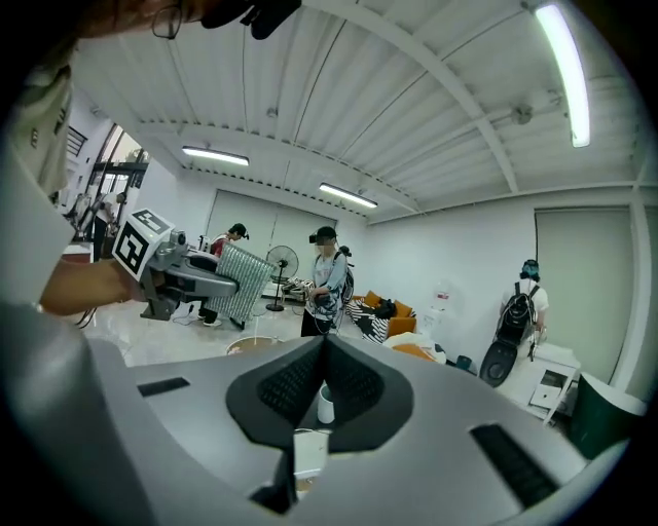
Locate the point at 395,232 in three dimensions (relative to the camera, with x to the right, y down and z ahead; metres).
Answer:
(1.666, -0.698, 3.730)

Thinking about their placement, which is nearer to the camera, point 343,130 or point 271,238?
point 343,130

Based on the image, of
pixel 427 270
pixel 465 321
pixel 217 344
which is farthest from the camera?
pixel 427 270

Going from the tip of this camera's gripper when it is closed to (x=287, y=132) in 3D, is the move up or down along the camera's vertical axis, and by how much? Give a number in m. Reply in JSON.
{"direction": "up", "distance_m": 1.827}

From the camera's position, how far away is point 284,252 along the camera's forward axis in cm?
336.6

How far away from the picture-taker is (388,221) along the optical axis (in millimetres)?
4055

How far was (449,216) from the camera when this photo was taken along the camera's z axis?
96.78 inches

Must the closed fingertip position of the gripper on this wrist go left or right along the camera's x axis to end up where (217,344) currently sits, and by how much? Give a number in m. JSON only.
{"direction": "left", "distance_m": 1.410}

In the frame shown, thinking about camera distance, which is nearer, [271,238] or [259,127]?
[259,127]

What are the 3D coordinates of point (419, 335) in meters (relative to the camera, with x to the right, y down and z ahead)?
(1.433, 1.189, 2.124)

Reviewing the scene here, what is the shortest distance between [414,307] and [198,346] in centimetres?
354.9

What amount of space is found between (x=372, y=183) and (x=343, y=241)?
2.288 m

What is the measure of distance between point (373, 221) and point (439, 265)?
2.454 metres

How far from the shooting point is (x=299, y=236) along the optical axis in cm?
446.4

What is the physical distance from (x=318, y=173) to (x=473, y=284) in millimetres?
3339

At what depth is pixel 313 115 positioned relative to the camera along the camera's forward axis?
1.434 m

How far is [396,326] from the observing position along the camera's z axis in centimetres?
257.9

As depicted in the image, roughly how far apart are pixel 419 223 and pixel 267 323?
145.88 inches

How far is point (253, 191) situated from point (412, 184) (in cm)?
381.8

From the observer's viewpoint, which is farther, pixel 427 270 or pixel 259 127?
pixel 427 270

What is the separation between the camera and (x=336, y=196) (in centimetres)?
383.2

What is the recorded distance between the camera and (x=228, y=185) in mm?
3522

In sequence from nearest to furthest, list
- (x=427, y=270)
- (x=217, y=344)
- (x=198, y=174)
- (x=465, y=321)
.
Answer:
(x=217, y=344) → (x=465, y=321) → (x=427, y=270) → (x=198, y=174)

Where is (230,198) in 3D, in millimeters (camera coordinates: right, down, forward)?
(-2722, -1706, 3739)

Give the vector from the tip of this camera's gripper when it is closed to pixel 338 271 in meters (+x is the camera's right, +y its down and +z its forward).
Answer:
(0.096, 0.053, 1.336)

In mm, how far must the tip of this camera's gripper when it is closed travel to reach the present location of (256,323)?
2912

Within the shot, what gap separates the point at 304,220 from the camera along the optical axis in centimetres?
446.3
